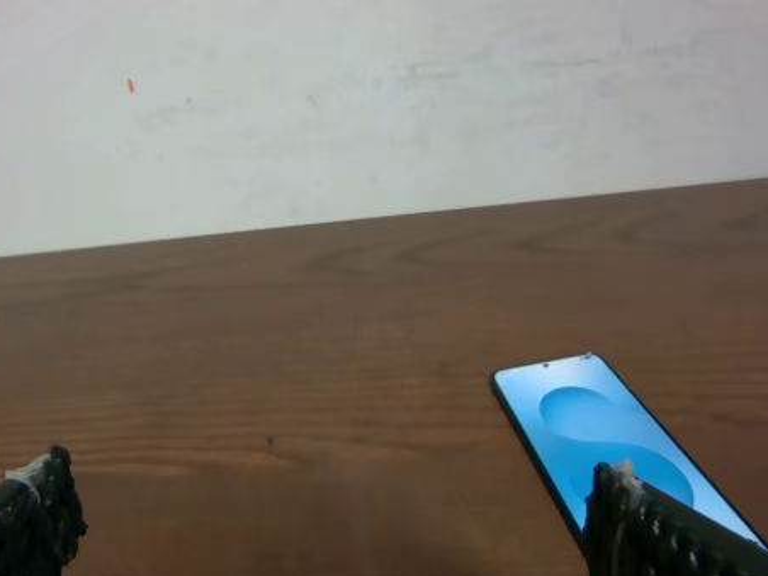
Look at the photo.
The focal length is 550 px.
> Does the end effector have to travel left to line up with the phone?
No
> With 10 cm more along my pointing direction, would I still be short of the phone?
Yes
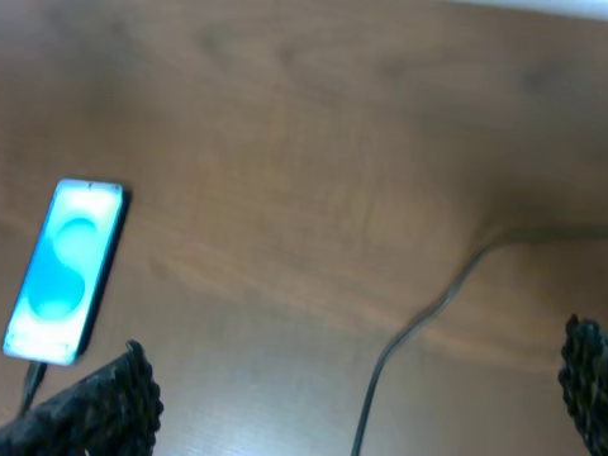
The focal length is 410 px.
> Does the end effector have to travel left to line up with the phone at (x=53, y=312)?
Yes
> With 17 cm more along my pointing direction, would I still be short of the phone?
Yes
